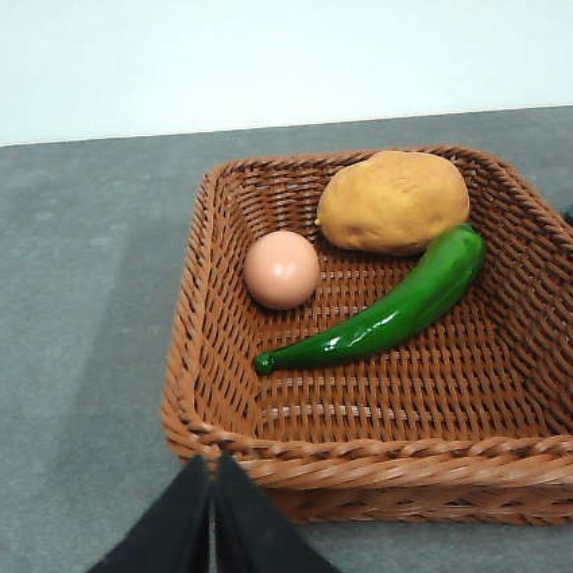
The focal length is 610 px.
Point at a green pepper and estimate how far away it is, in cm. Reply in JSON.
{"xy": [378, 317], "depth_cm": 31.0}
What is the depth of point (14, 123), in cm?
69.2
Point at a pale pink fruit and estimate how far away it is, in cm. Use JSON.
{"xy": [282, 267], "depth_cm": 33.7}
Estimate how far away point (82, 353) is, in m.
0.359
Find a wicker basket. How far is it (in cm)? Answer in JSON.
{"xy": [378, 465], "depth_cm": 19.3}
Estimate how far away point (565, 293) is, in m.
0.289
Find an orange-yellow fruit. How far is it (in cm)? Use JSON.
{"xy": [391, 201], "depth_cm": 36.3}
